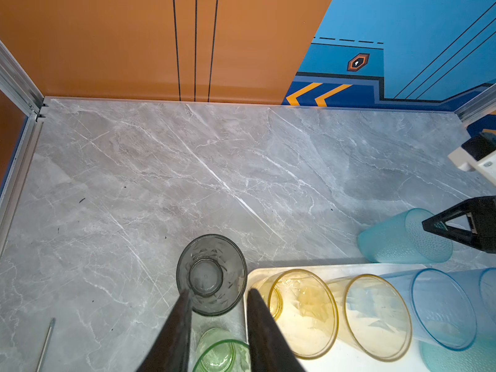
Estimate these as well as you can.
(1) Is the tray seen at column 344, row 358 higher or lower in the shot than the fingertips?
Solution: lower
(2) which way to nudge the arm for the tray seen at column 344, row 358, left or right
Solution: right
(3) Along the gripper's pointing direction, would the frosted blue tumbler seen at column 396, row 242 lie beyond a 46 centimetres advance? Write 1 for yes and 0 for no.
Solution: 0
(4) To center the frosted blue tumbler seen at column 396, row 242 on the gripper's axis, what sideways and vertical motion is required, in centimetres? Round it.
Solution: right 28 centimetres; down 14 centimetres
